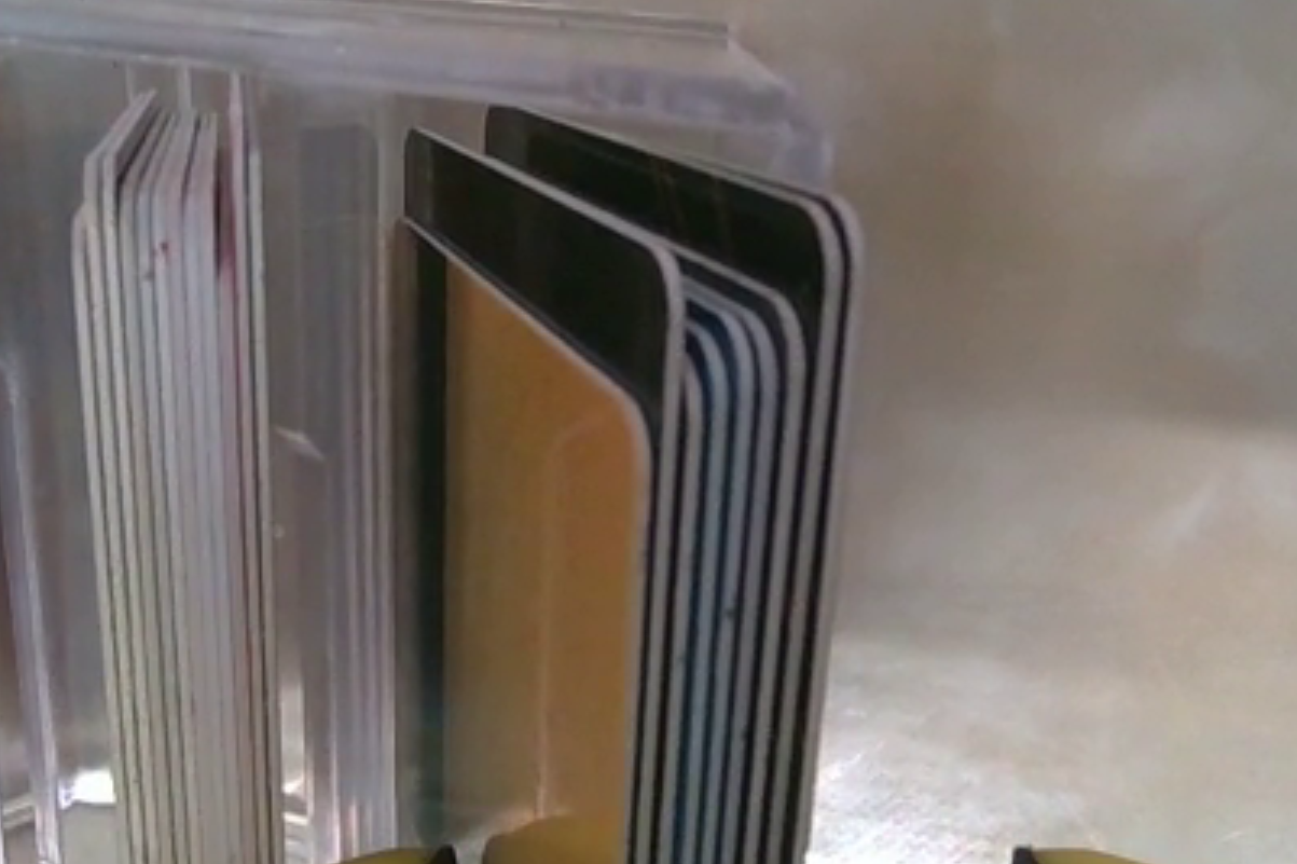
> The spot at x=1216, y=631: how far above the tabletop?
0 mm.
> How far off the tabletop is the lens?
123 mm.
